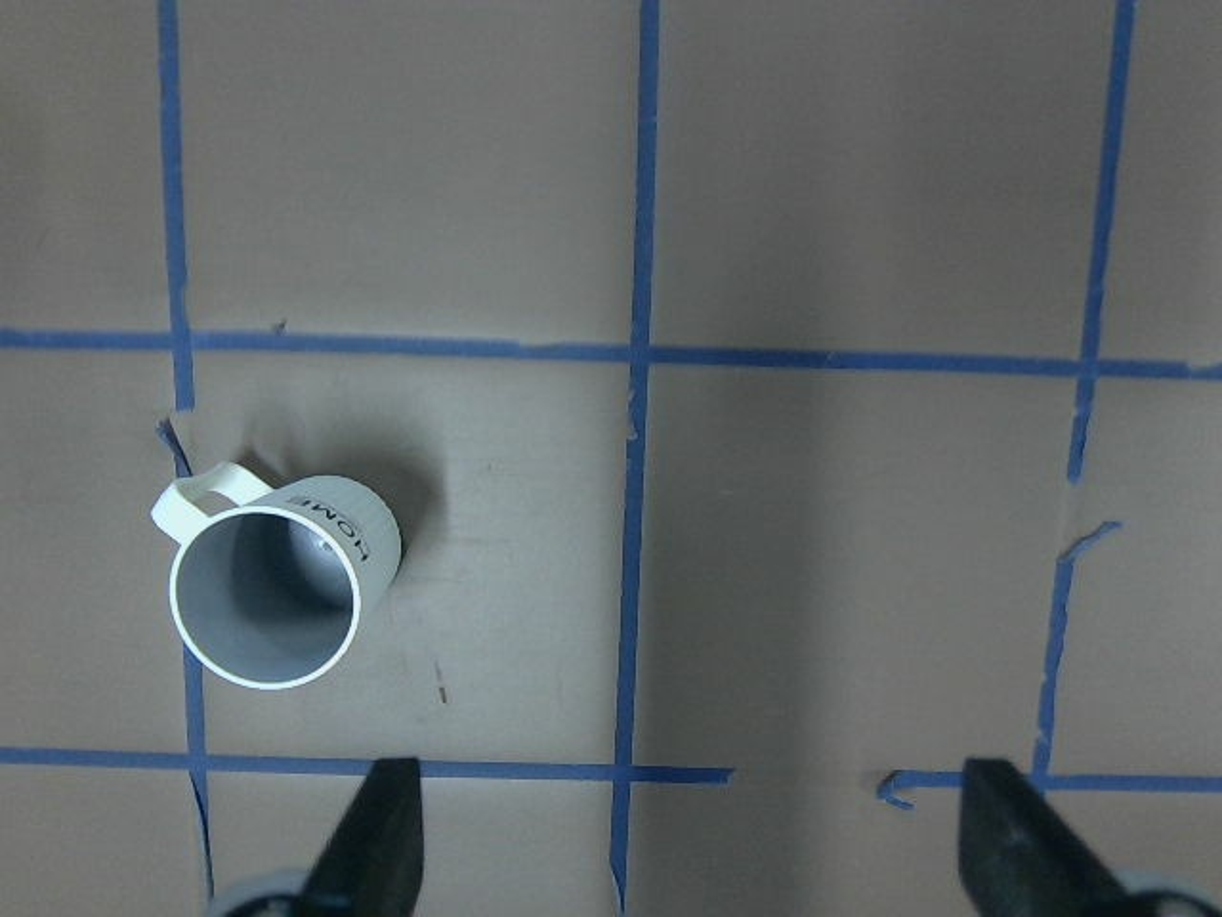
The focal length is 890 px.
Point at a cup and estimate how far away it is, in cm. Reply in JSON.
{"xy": [277, 574], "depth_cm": 42.3}
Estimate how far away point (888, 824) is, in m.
0.451
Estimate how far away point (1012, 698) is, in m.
0.432
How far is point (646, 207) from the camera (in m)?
0.387
